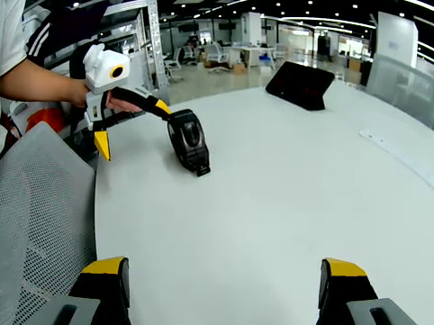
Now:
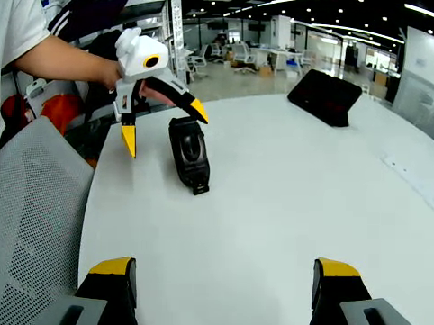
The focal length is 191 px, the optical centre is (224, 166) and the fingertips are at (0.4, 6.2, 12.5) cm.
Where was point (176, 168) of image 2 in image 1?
[177, 156]
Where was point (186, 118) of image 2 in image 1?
[183, 110]
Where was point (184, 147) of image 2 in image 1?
[186, 134]
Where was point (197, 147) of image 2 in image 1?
[197, 133]
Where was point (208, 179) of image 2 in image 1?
[208, 162]
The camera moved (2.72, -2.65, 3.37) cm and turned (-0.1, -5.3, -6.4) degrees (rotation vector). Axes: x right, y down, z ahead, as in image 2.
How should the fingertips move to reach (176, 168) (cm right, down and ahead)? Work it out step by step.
In image 1: (177, 156)
Lens distortion: small
Corrected for the turn = (177, 156) rotated by (0.1, 5.3, 6.4) degrees = (197, 152)
Disparity in x = 197 - 176 = 21 px
Pixels from centre = 197 - 224 = -27 px
Depth = (focal length * move right - pixels from centre * move ahead) / disparity = (191 * 2.72 - (-27) * 3.37) / 21 = (519.52 - (-90.99)) / 21 = 610.51 / 21 = 29.1 cm
Right of the camera: about -7.5 cm
Down from the camera: about 0.4 cm
From the fingertips = (right, down, depth) - fingertips = (-7.5, 0.4, 29.1) - (0.4, 6.2, 12.5) = (-7.9, -5.8, 16.6) cm
If I closed now, would that point be between the fingertips? no
